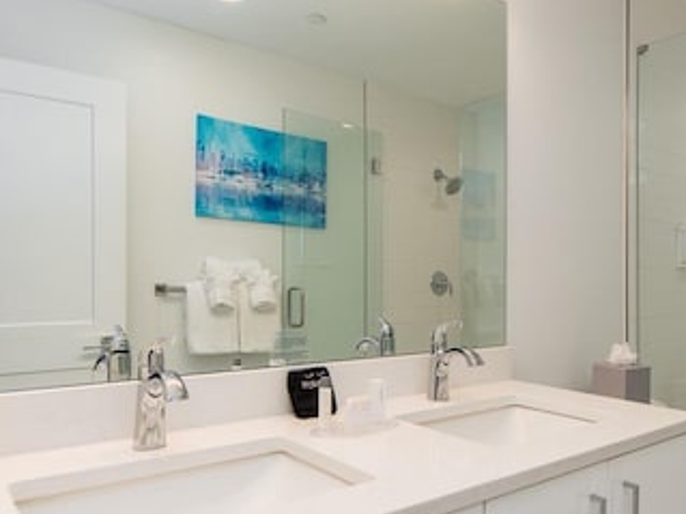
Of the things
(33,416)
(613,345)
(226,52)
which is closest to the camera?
(33,416)

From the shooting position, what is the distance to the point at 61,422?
1154 millimetres

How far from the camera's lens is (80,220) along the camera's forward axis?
120cm

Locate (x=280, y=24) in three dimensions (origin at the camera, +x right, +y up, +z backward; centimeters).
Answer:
(-13, 52, -142)

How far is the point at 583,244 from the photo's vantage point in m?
1.96

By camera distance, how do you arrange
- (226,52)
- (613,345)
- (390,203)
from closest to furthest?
(226,52), (390,203), (613,345)

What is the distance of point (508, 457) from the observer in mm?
1045

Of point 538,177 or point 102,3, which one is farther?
point 538,177

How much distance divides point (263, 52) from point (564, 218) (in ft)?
3.52

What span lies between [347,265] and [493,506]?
0.70 m

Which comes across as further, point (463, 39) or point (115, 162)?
point (463, 39)

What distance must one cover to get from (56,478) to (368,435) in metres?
0.49

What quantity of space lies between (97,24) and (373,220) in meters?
0.71

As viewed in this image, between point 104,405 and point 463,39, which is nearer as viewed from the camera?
point 104,405

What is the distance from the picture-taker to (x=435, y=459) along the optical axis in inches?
40.8

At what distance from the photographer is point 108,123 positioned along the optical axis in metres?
1.22

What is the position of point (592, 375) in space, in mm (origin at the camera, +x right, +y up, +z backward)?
(812, -383, -1914)

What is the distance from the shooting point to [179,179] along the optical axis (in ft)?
4.21

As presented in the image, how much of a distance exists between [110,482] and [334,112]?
2.85ft

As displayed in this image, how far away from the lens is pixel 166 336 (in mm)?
1263

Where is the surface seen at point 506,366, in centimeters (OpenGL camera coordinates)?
(48, -31, -174)

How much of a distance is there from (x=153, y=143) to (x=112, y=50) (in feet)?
0.59

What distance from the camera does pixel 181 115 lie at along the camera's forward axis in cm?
129
